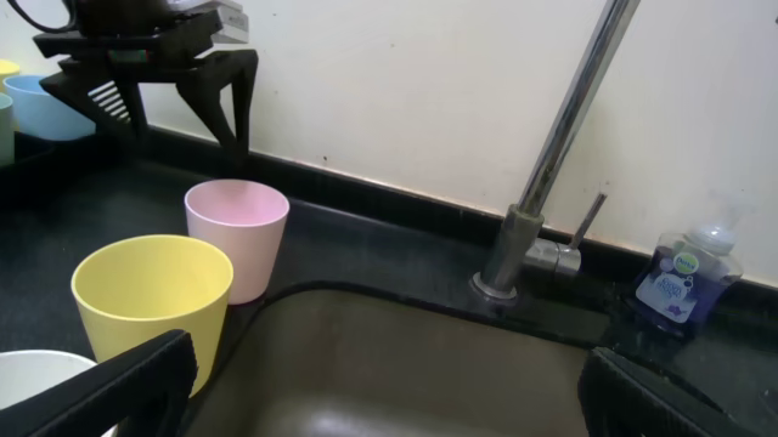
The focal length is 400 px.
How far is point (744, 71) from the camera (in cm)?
40.8
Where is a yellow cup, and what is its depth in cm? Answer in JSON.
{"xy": [150, 284], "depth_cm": 26.4}
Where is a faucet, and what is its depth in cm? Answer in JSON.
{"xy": [519, 249], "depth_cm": 38.5}
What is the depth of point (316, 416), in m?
0.258
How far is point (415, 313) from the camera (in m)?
0.369
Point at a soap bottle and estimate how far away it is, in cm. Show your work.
Position in the image: (693, 271)
Edge pixels: (649, 321), (737, 211)
Size in the image = √((737 − 649)² + (321 − 211)²) = 141 px
Actual size ≈ 14.7 cm
Distance = focal length × actual size ÷ size in the image = 400 × 14.7 ÷ 141 = 41.7 cm
